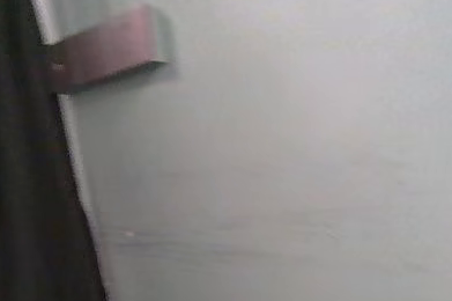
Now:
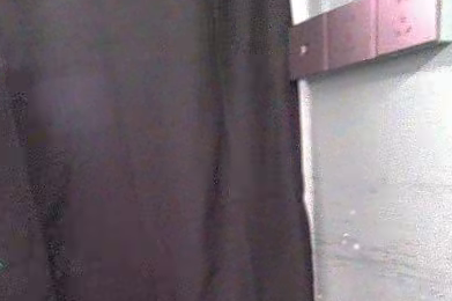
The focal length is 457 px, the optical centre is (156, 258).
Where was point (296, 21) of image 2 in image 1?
[46, 42]
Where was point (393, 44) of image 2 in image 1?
[125, 63]
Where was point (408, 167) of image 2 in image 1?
[155, 162]
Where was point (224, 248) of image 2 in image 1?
[16, 252]
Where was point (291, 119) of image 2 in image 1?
[59, 128]
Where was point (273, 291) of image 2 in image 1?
[67, 285]
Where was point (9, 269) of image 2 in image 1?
out of view
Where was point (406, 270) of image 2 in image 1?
[168, 247]
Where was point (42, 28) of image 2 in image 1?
out of view
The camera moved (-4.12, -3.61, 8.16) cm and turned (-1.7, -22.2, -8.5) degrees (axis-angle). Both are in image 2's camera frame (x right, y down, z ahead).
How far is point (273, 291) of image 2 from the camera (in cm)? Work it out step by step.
Match in image 1: (67, 285)
Lens distortion: small
Corrected for the turn = (67, 285) rotated by (1.7, 22.2, 8.5) degrees = (244, 271)
Shift in x = 244 − 273 = -29 px
Pixels from centre = 244 − 156 = 88 px
Depth = (focal length × move right − pixels from centre × move ahead) ÷ shift = (457 × (-4.12) − 88 × 8.16) ÷ (-29) = (-1882.84 − 718.08) ÷ (-29) = -2600.92 ÷ (-29) = 89.7 cm
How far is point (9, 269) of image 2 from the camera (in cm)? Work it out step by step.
Match in image 1: out of view, so can't triangulate
Estimated depth ≈ 79.2 cm
